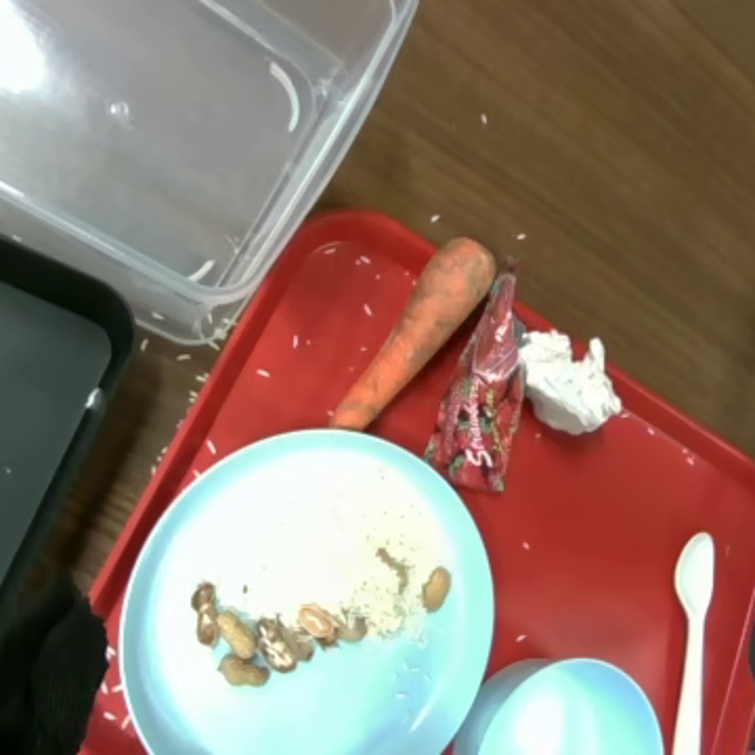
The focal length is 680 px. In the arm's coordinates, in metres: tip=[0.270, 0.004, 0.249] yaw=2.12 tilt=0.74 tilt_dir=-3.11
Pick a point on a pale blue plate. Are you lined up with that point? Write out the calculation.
Pale blue plate: at (376, 699)
Spot straight below the gripper: (206, 530)
Error right in the picture ≈ 0.089 m
Error up in the picture ≈ -0.086 m
Picture right, in the arm's axes = (cos(yaw), sin(yaw)) = (cos(2.12), sin(2.12)) = (-0.522, 0.853)
Picture up, in the arm's axes = (-sin(yaw), cos(yaw)) = (-0.853, -0.522)
Move = error right * picture right + error up * picture up = 0.089 * (-0.522, 0.853) + (-0.086) * (-0.853, -0.522) = (0.027, 0.121) m
Target = tip + move = (0.270, 0.004) + (0.027, 0.121) = (0.297, 0.125) m
Length of the move = sqrt(0.027^2 + 0.121^2) = 0.124 m
Lined up (within 0.02 m)? 0.124 >= 0.02, so no
